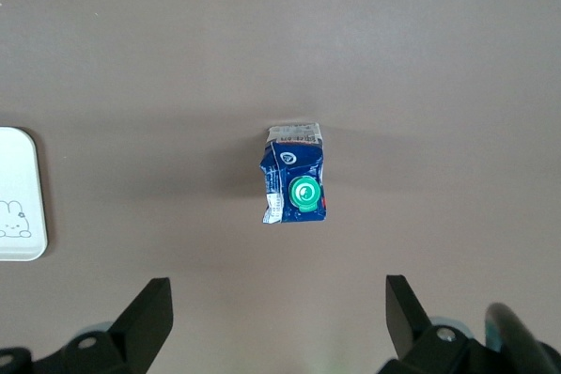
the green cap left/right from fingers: 16 mm right
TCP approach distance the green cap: 204 mm
